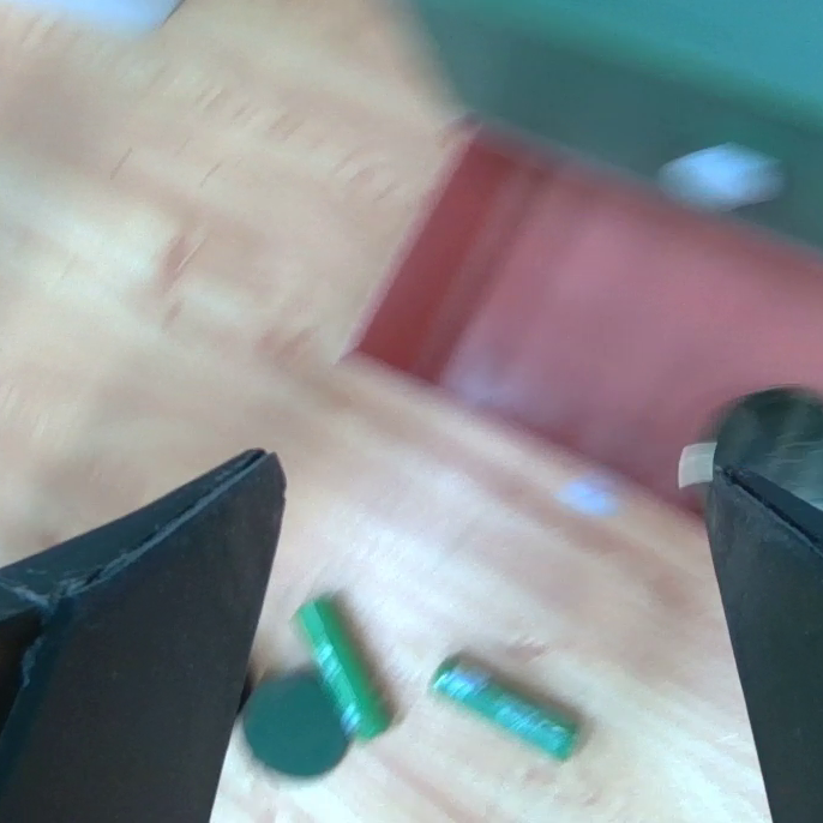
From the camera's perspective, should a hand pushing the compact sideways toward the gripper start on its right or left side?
left
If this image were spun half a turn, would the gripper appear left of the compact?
yes
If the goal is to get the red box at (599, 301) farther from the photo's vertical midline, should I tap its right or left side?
left
